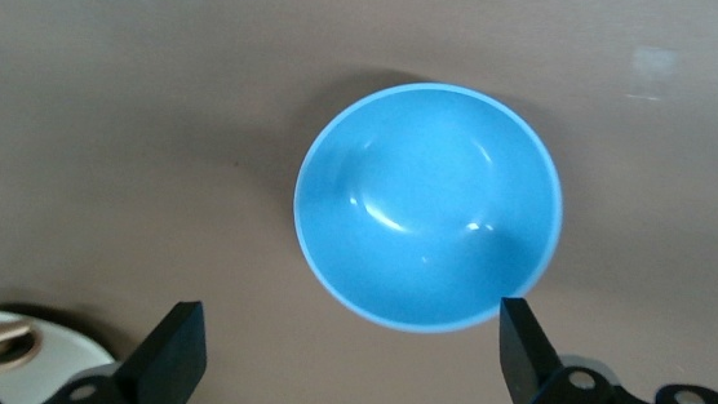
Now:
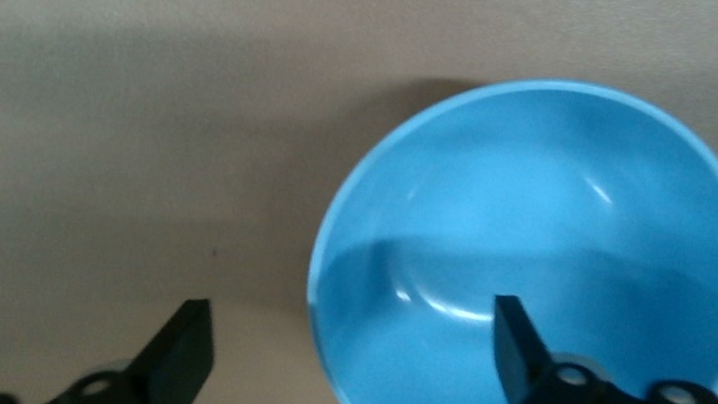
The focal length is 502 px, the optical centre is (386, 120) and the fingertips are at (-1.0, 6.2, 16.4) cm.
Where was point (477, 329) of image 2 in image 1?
[400, 237]
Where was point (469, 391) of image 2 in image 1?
[388, 267]
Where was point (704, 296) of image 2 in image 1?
[530, 233]
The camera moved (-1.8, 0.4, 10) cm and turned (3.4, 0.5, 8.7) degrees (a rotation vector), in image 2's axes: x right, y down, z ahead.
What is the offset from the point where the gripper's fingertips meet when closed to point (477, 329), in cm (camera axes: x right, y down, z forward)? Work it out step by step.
Same point in image 1: (400, 237)
Lens distortion: small
Corrected for the turn = (400, 237) rotated by (-3.4, -0.5, -8.7) degrees = (416, 266)
Disparity in y = 266 - 329 = -63 px
Pixels from centre = 266 - 120 = 146 px
Depth = (focal length * move down - pixels from centre * move ahead) / disparity = (502 * 0.4 - 146 * 10) / (-63) = (200.8 - 1460) / (-63) = -1259.2 / (-63) = 20.0 cm
Right of the camera = (x - centre x) * depth / focal length = (477 - 386) * 20.0 / 502 = 3.6 cm
Down from the camera = (y - centre y) * depth / focal length = (329 - 120) * 20.0 / 502 = 8.3 cm
From the fingertips = (right, down, depth) - fingertips = (3.6, 8.3, 20.0) - (-1.0, 6.2, 16.4) = (4.6, 2.1, 3.6) cm
If I closed now, would that point be between the fingertips? no
